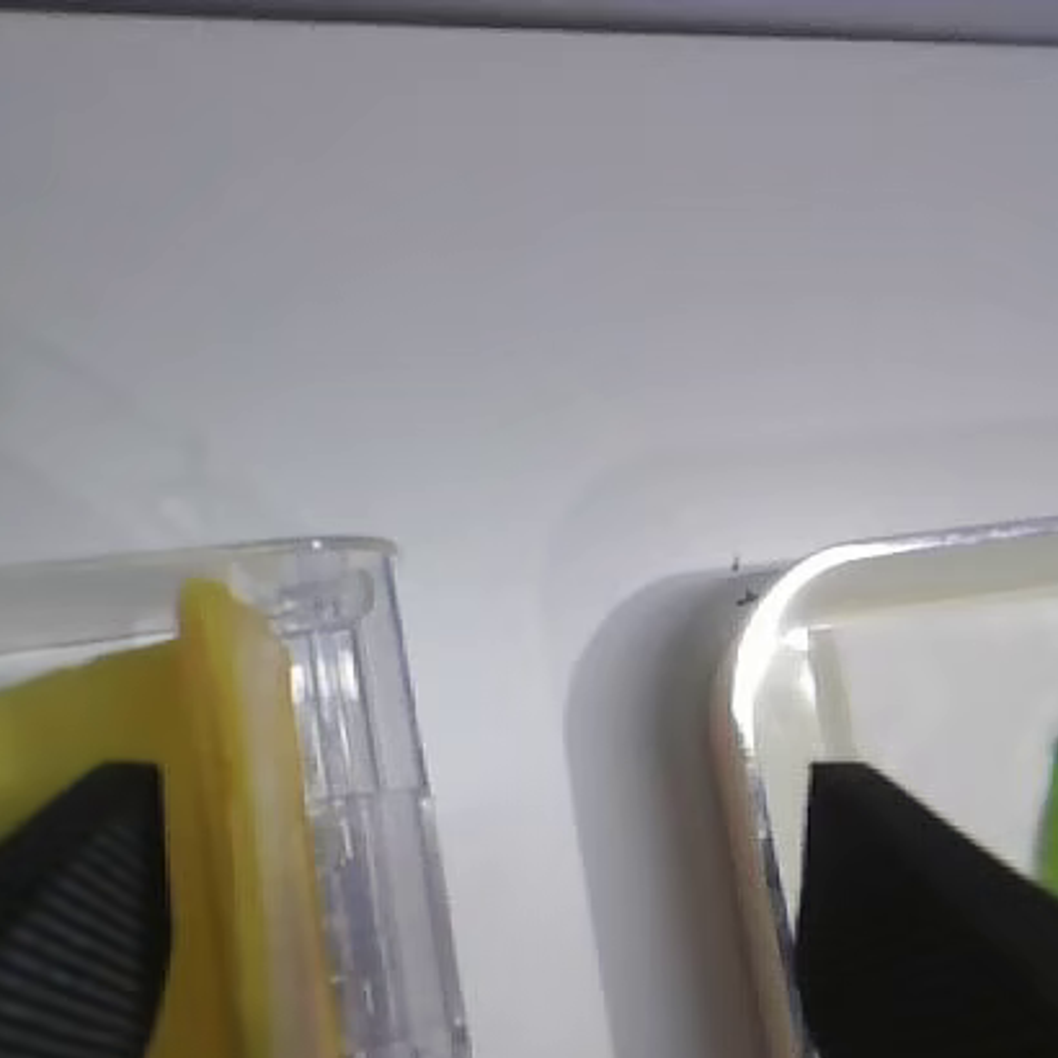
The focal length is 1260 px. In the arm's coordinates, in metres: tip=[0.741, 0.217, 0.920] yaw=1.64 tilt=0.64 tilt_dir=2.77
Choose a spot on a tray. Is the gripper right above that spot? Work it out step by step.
Tray: pixel (752, 623)
Where the gripper would land: (323, 835)
Gap right in the picture ≈ 0.068 m
Gap up in the picture ≈ 0.034 m
Picture right, in the arm's axes = (cos(yaw), sin(yaw)) = (cos(1.64), sin(1.64)) = (-0.069, 0.998)
Picture up, in the arm's axes = (-sin(yaw), cos(yaw)) = (-0.998, -0.069)
Move = gap right × picture right + gap up × picture up = 0.068 × (-0.069, 0.998) + 0.034 × (-0.998, -0.069) = (-0.039, 0.066) m
Target = tip + move = (0.741, 0.217) + (-0.039, 0.066) = (0.702, 0.283) m
Distance to move = √((-0.039)² + 0.066²) = 0.077 m
Lined up (within 0.02 m)? 0.077 ≥ 0.02, so no
